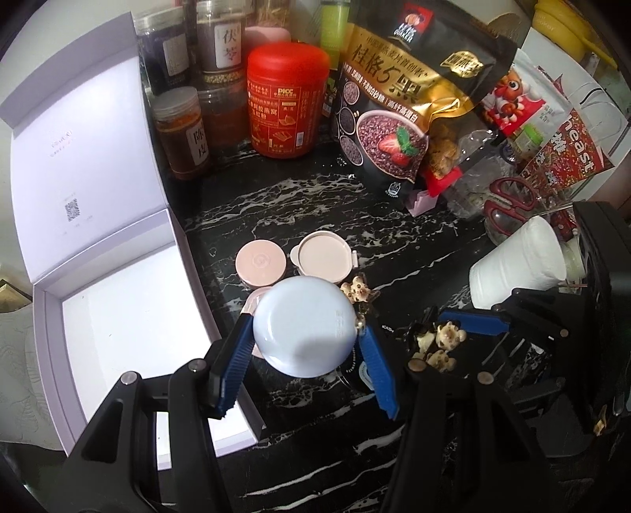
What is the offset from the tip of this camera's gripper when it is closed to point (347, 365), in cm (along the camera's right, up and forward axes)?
(3.3, -6.0, 5.9)

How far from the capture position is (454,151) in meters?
0.233

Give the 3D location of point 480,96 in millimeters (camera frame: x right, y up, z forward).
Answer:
(159, 145, 146)

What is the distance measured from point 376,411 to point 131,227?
0.307 meters

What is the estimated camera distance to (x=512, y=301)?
0.139m

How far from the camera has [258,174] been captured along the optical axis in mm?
314

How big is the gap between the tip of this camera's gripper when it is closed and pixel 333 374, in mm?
119

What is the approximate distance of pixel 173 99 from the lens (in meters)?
0.204

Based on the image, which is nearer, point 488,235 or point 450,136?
point 450,136

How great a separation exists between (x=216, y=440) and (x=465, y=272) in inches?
14.10

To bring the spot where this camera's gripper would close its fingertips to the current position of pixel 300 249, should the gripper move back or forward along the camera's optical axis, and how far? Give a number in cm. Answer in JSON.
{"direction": "forward", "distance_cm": 11.8}

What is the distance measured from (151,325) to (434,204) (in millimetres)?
395

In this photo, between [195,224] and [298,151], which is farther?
[298,151]

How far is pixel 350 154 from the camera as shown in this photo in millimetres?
313

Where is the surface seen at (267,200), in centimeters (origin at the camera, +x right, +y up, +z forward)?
(-5.2, 6.6, 29.6)

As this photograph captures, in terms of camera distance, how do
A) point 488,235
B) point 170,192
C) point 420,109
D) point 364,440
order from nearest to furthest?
point 364,440, point 420,109, point 170,192, point 488,235

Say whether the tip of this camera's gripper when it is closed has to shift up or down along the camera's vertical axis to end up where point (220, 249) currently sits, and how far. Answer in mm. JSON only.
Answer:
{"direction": "up", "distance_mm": 39}

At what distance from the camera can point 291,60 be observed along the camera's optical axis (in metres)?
0.204

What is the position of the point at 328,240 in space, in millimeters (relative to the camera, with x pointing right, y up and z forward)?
(21, 14, 257)

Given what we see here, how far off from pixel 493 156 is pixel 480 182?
0.066 meters

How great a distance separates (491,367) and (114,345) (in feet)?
1.499

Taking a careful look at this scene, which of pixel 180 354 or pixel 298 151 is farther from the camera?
pixel 298 151

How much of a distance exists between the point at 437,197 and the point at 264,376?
0.323 meters

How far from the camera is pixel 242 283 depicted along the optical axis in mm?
245

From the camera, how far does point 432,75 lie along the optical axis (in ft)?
0.536

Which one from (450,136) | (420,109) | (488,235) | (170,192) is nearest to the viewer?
(420,109)

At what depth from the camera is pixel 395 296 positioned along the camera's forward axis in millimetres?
258
